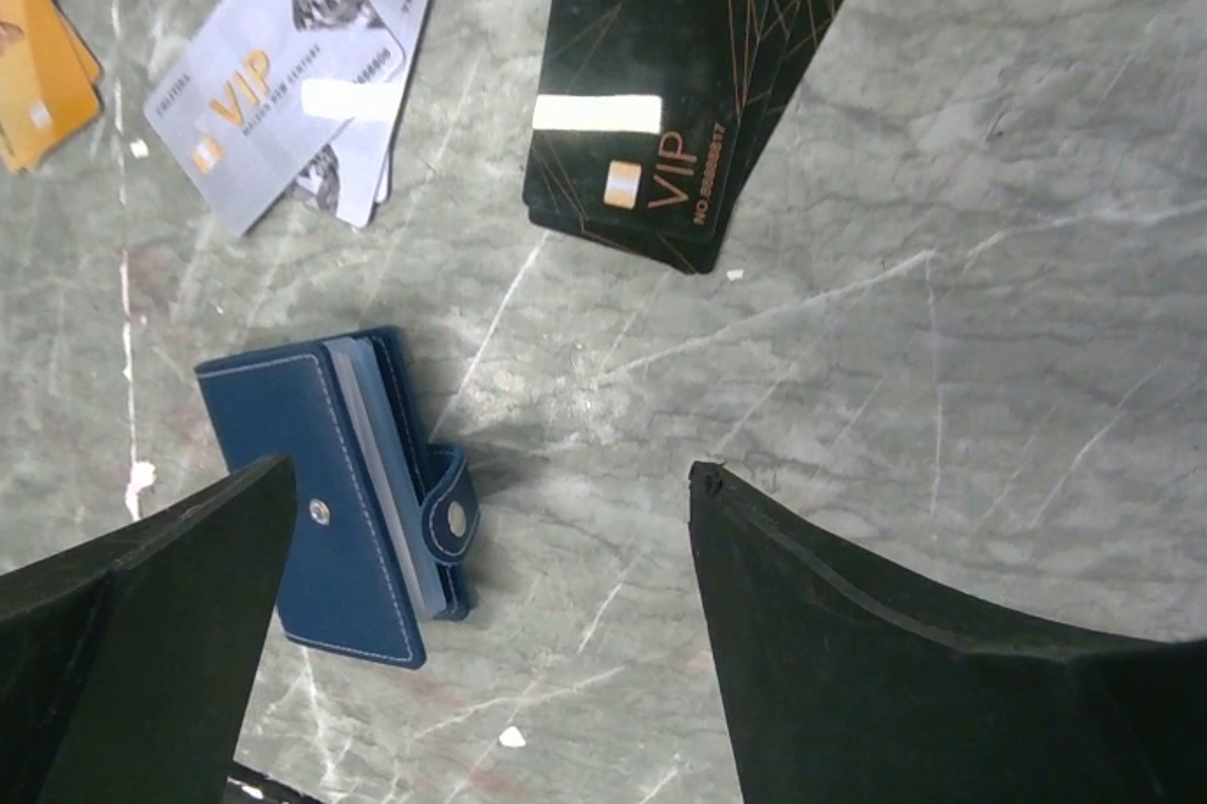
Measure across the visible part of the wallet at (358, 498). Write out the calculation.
Real size: about 10.3 cm
Edges: (304, 342), (418, 668)
Size in the image = sqrt((418 - 304)^2 + (668 - 342)^2) = 345 px
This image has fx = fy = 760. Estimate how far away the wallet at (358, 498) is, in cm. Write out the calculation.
Depth = focal length * real size / size in the image = 760 * 10.3 / 345 = 22.7 cm
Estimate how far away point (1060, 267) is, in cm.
17.5
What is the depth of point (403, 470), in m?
0.231
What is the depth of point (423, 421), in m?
0.249
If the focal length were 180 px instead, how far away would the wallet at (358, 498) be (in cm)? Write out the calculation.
Depth = focal length * real size / size in the image = 180 * 10.3 / 345 = 5.4 cm
